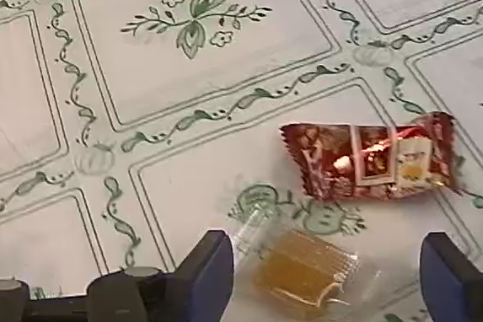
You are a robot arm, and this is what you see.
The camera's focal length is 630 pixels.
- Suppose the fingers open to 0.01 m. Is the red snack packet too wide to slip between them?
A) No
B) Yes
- B) Yes
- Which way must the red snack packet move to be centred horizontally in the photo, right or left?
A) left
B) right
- A) left
